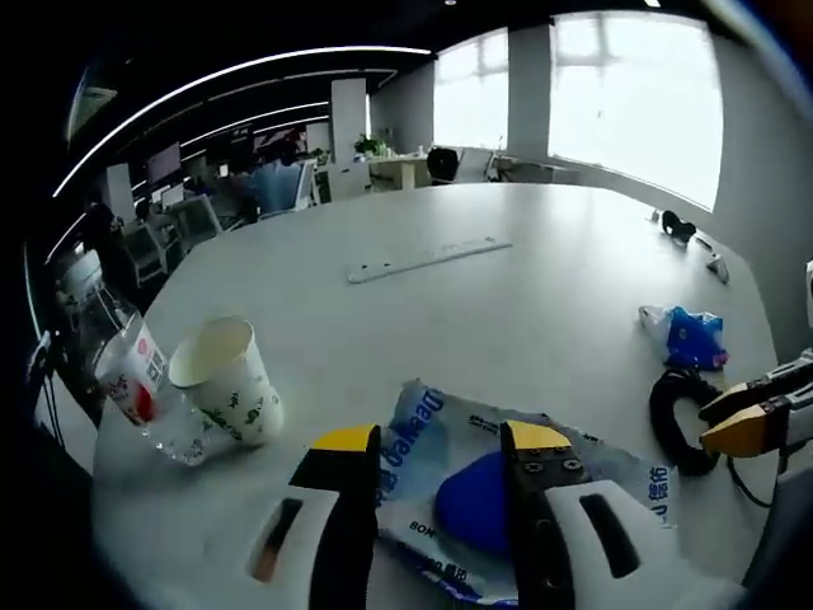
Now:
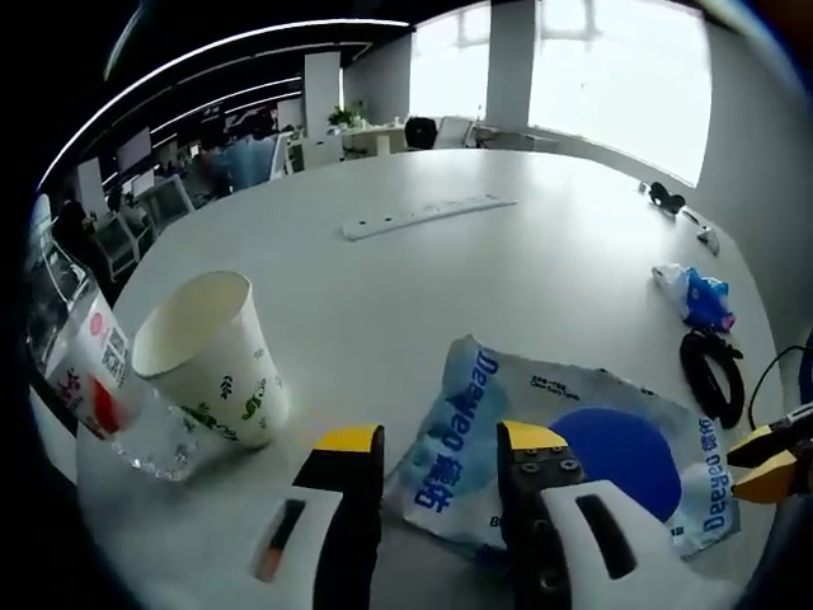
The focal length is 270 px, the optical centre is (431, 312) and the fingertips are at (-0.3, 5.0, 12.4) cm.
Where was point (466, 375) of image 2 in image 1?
[411, 410]
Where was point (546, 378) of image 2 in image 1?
[484, 418]
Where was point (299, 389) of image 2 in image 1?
[293, 407]
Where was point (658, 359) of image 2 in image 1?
[623, 403]
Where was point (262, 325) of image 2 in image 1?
[263, 358]
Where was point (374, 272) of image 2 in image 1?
[367, 315]
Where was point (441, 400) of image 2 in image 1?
[388, 427]
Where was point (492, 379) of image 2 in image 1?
[435, 415]
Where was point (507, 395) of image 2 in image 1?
[446, 429]
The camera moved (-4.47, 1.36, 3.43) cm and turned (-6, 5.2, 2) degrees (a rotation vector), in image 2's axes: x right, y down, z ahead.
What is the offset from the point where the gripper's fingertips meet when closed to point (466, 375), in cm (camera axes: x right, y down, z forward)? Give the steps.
Same point in image 1: (411, 410)
Lens distortion: small
With the camera's turn undone = (411, 410) rotated by (6, -5.2, -2) degrees = (390, 381)
Parallax in x = 390 - 466 = -76 px
Pixels from centre = 390 - 431 = -41 px
Depth = (focal length * move right - pixels from centre * move ahead) / parallax = (270 * (-4.47) - (-41) * 3.43) / (-76) = (-1206.9 - (-140.63)) / (-76) = -1066.27 / (-76) = 14.0 cm
Right of the camera = (x - centre x) * depth / focal length = (466 - 431) * 14.0 / 270 = 1.8 cm
Down from the camera = (y - centre y) * depth / focal length = (375 - 312) * 14.0 / 270 = 3.3 cm
Offset = (right, down, depth) - fingertips = (1.8, 3.3, 14.0) - (-0.3, 5.0, 12.4) = (2.1, -1.7, 1.6) cm
Would the fingertips close on that exact spot? no
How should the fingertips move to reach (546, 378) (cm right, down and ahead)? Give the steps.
Same point in image 1: (484, 418)
Lens distortion: too large to triangulate
Depth: about 14.7 cm
Right of the camera: about 6.9 cm
Down from the camera: about 3.9 cm
Offset = (right, down, depth) - fingertips = (6.9, 3.9, 14.7) - (-0.3, 5.0, 12.4) = (7.2, -1.1, 2.3) cm
Would the fingertips close on that exact spot? no
